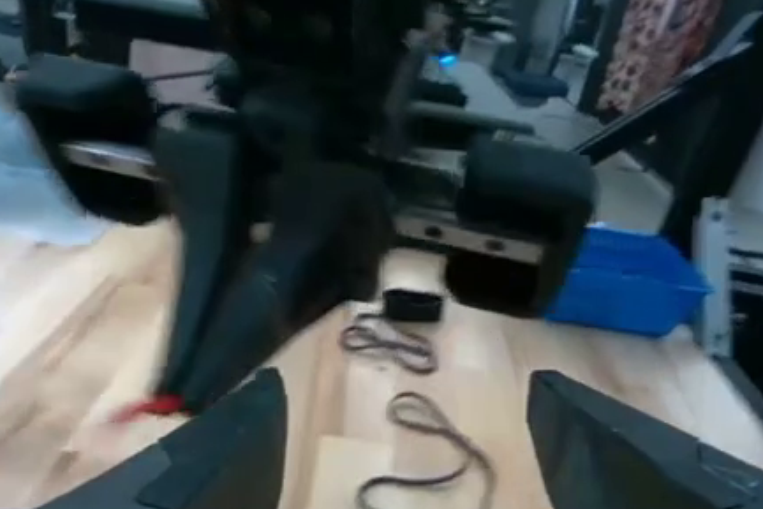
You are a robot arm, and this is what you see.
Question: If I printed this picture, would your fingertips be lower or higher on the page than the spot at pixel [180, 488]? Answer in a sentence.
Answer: The fingertips are higher in the picture.

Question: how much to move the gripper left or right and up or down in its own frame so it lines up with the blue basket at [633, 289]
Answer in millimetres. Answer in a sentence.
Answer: The in-plane displacement from the gripper axis to the blue basket at [633, 289] amounts to 217 millimeters right and 103 millimeters down.

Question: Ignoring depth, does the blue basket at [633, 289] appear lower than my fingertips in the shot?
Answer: No.

